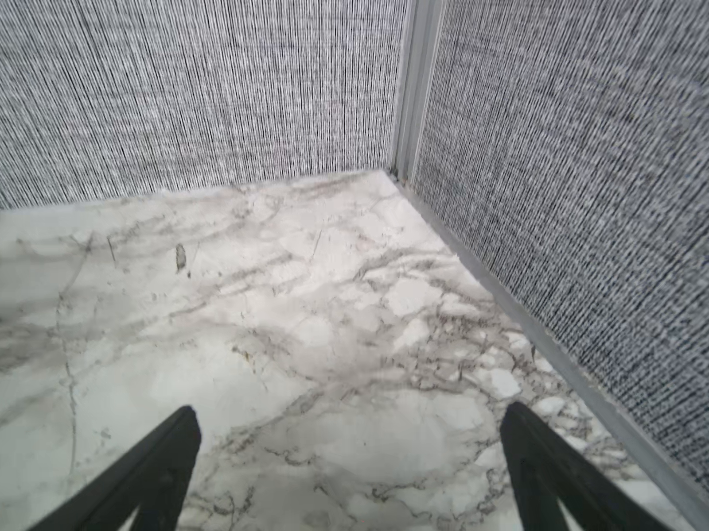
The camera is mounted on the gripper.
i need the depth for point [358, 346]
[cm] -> I'd say 24.1 cm.
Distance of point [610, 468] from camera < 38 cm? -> yes
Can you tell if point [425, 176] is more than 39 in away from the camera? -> no
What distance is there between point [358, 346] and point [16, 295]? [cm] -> 31.3 cm or so.
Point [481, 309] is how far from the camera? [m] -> The camera is 0.278 m from point [481, 309].
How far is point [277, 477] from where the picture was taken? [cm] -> About 17.3 cm.
